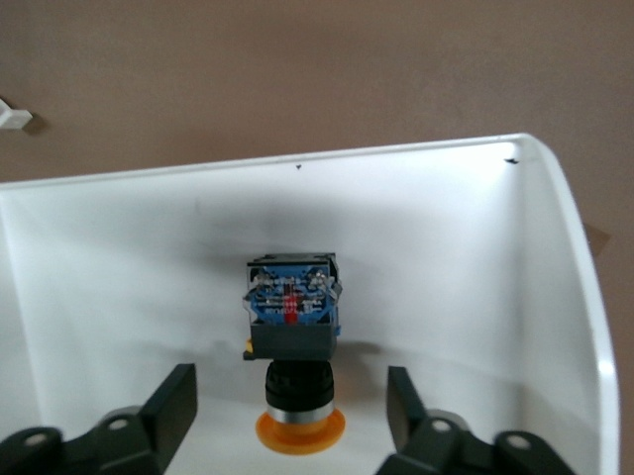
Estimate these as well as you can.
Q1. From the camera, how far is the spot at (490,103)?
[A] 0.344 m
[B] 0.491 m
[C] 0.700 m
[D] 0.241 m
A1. A

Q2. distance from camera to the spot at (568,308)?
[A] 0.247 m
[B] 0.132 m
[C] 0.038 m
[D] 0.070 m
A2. B

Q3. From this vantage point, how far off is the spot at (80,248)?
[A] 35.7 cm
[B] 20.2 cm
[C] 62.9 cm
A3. B

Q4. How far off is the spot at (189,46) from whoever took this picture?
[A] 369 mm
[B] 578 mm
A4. A

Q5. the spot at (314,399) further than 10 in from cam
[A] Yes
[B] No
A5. B

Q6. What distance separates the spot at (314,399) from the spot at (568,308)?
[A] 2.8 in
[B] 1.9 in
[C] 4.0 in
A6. C

